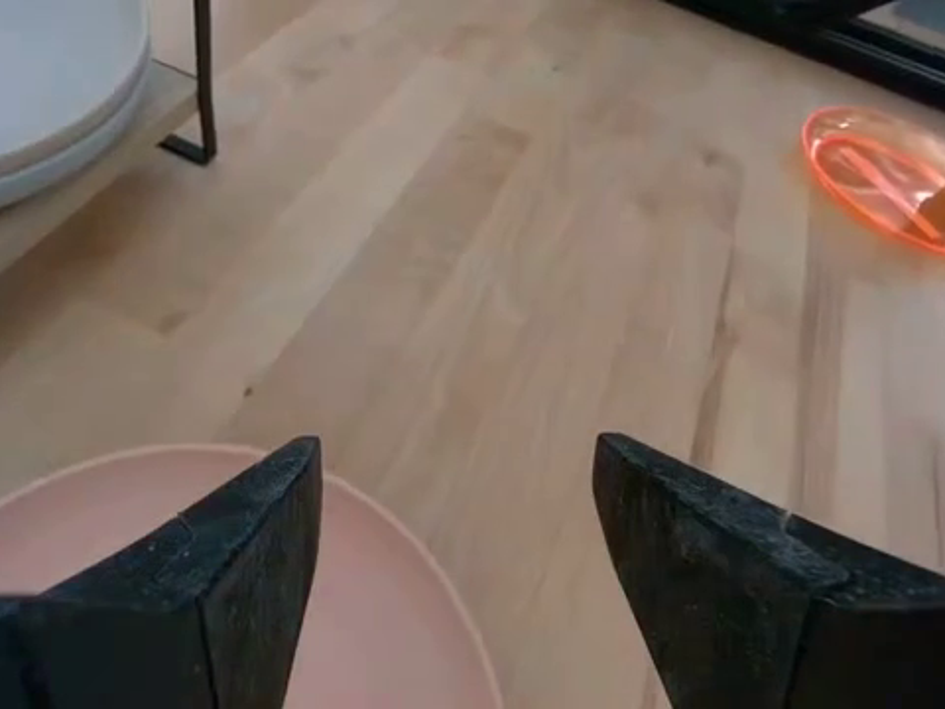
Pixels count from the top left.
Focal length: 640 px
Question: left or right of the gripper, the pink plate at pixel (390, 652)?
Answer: left

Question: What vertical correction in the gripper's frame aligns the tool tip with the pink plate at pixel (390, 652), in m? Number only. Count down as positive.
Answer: 0.114

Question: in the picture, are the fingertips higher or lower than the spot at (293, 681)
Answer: higher

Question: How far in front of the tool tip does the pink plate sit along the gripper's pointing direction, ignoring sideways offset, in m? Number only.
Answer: 0.075

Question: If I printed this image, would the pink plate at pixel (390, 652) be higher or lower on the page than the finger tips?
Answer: lower

